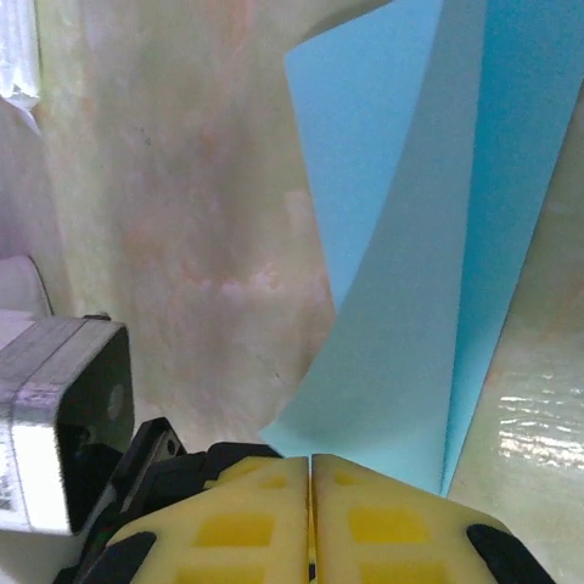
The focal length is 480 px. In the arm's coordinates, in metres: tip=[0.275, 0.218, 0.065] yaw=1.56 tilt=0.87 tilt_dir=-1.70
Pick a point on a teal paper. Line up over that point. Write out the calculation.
Teal paper: pixel (380, 370)
Where the gripper would land: (454, 388)
Offset right in the picture ≈ -0.021 m
Offset up in the picture ≈ -0.001 m
Picture right, in the arm's axes = (cos(yaw), sin(yaw)) = (cos(1.56), sin(1.56)) = (0.011, 1.000)
Picture up, in the arm's axes = (-sin(yaw), cos(yaw)) = (-1.000, 0.011)
Move = offset right × picture right + offset up × picture up = -0.021 × (0.011, 1.000) + (-0.001) × (-1.000, 0.011) = (0.001, -0.021) m
Target = tip + move = (0.275, 0.218) + (0.001, -0.021) = (0.276, 0.197) m
Distance to move = √(0.001² + (-0.021)²) = 0.021 m
Lined up already (within 0.02 m)? 0.021 ≥ 0.02, so no
